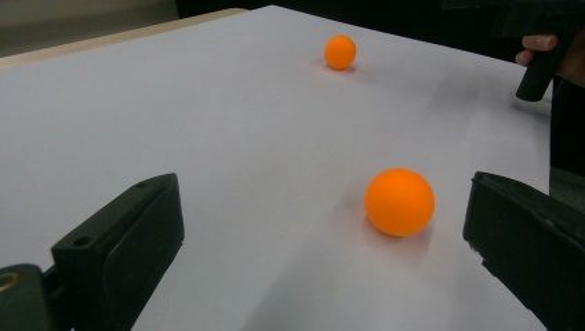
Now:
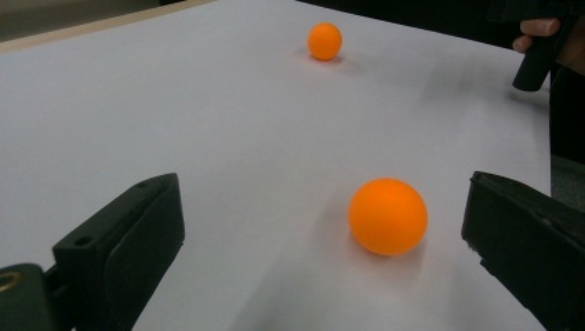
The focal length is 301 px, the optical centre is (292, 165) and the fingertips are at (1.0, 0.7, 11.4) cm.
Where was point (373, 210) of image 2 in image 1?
[387, 195]
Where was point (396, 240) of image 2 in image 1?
[407, 222]
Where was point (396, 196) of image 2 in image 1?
[408, 183]
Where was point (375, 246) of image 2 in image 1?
[389, 227]
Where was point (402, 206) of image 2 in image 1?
[413, 192]
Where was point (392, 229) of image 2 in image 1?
[404, 211]
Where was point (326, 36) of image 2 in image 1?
[341, 48]
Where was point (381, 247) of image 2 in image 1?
[394, 228]
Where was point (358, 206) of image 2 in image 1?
[373, 192]
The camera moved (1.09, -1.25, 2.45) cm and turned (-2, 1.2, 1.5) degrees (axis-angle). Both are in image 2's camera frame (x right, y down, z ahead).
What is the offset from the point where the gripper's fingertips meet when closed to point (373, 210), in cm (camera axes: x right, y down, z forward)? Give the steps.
Same point in image 1: (387, 195)
Lens distortion: small
Corrected for the turn = (387, 195) rotated by (2, -1.2, -1.5) degrees = (380, 182)
Shift in y = 182 - 210 = -28 px
Pixels from centre = 182 - 165 = 17 px
Depth = (focal length × move down - pixels from centre × move ahead) / shift = (301 × (-1.25) - 17 × 2.45) / (-28) = (-376.25 - 41.65) / (-28) = -417.9 / (-28) = 14.9 cm
Right of the camera = (x - centre x) × depth / focal length = (373 - 292) × 14.9 / 301 = 4.0 cm
Down from the camera = (y - centre y) × depth / focal length = (210 - 165) × 14.9 / 301 = 2.2 cm
From the fingertips = (right, down, depth) - fingertips = (4.0, 2.2, 14.9) - (1.0, 0.7, 11.4) = (3.0, 1.5, 3.5) cm
Between the fingers? no
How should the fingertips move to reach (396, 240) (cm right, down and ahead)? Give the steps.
Same point in image 1: (407, 222)
Lens distortion: small
Corrected for the turn = (407, 222) rotated by (2, -1.2, -1.5) degrees = (400, 208)
Shift in y = 208 - 240 = -32 px
Pixels from centre = 208 - 165 = 43 px
Depth = (focal length × move down - pixels from centre × move ahead) / shift = (301 × (-1.25) - 43 × 2.45) / (-32) = (-376.25 - 105.35) / (-32) = -481.6 / (-32) = 15.1 cm
Right of the camera = (x - centre x) × depth / focal length = (396 - 292) × 15.1 / 301 = 5.2 cm
Down from the camera = (y - centre y) × depth / focal length = (240 - 165) × 15.1 / 301 = 3.8 cm
From the fingertips = (right, down, depth) - fingertips = (5.2, 3.8, 15.1) - (1.0, 0.7, 11.4) = (4.2, 3.1, 3.7) cm
Between the fingers? no
